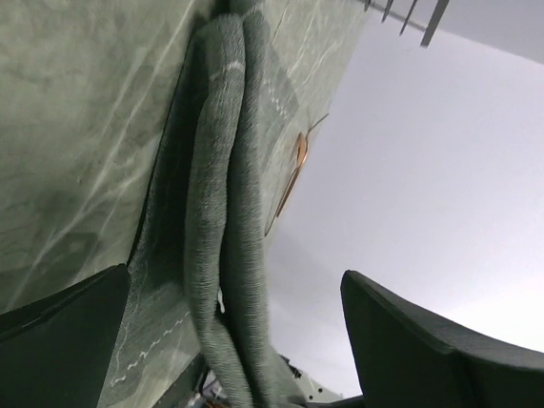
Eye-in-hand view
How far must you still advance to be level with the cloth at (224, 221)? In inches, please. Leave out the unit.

1.0

